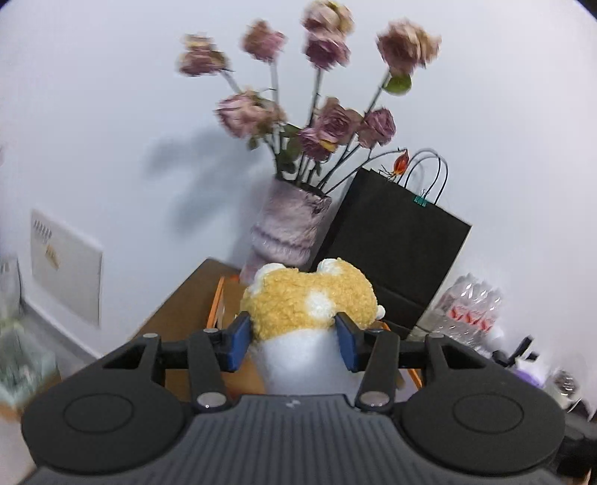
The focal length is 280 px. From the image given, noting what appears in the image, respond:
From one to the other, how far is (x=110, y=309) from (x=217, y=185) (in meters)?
0.564

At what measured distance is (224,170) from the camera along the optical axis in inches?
23.71

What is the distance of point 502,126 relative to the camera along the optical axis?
0.502 meters

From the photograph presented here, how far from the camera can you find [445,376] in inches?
2.53

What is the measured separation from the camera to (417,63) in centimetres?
25.1

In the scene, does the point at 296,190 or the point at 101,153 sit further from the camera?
the point at 101,153

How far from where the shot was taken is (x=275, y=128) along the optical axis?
1.428ft

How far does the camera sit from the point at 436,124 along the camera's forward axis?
52.6 cm

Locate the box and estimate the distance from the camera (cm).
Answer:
[216, 299], 38.4 cm

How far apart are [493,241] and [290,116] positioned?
59.2cm

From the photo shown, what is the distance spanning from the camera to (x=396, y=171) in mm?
372

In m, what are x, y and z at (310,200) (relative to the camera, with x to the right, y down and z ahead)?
(0.027, -0.086, 0.484)

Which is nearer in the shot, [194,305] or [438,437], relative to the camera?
[438,437]

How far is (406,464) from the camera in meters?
0.037

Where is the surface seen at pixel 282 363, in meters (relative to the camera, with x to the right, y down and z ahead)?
(-0.006, 0.055, 0.127)

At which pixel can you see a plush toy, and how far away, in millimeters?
(310,306), 140 millimeters

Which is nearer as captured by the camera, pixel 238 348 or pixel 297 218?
pixel 238 348

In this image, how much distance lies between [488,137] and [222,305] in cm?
69.1

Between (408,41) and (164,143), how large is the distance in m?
0.572
